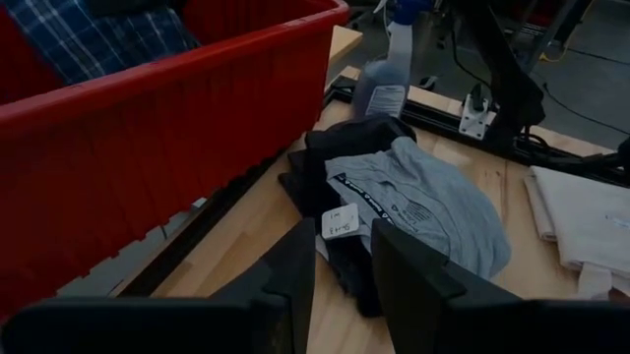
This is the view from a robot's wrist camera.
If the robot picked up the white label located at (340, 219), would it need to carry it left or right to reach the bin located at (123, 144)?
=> left
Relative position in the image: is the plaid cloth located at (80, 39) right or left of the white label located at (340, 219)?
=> left
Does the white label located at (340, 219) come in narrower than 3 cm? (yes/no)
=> no
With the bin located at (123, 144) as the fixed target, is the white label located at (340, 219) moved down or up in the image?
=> up
